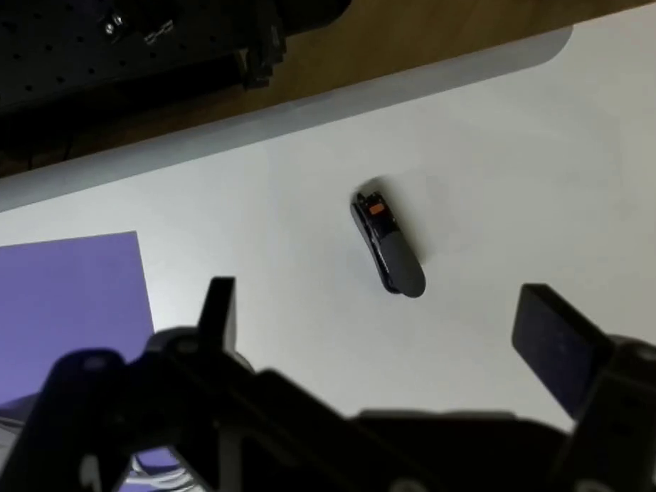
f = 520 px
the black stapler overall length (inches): 5.0
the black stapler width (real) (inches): 1.6
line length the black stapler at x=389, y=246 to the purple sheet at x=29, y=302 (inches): 16.0
